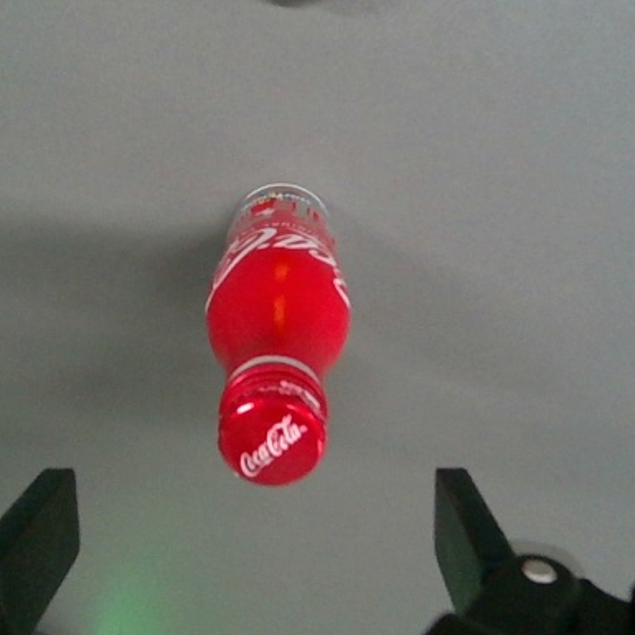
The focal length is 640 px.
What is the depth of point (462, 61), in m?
0.302
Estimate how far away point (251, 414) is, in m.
0.152
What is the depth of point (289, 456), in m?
0.155
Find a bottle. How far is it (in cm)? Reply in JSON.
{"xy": [277, 304], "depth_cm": 19.4}
